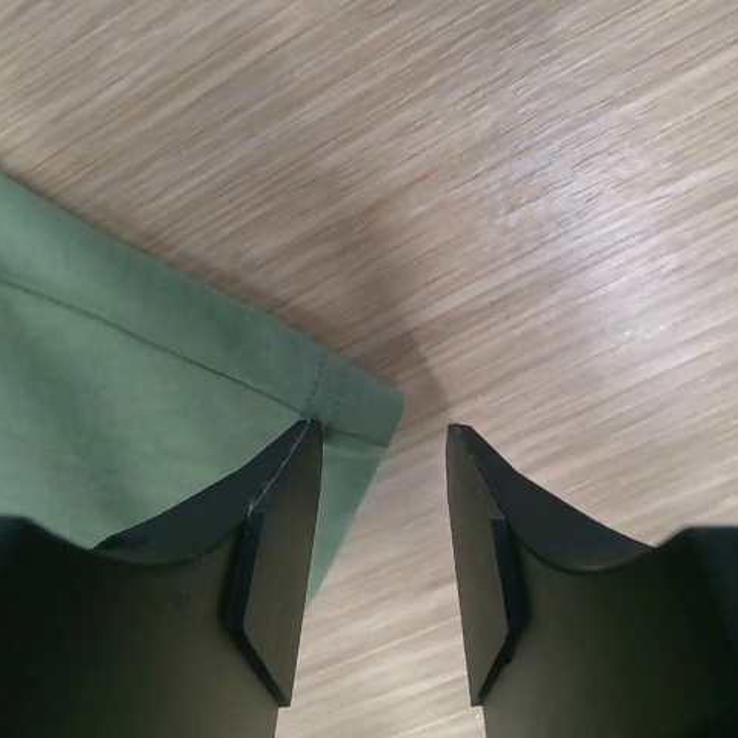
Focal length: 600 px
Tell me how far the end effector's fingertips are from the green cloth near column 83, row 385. around 76 millimetres
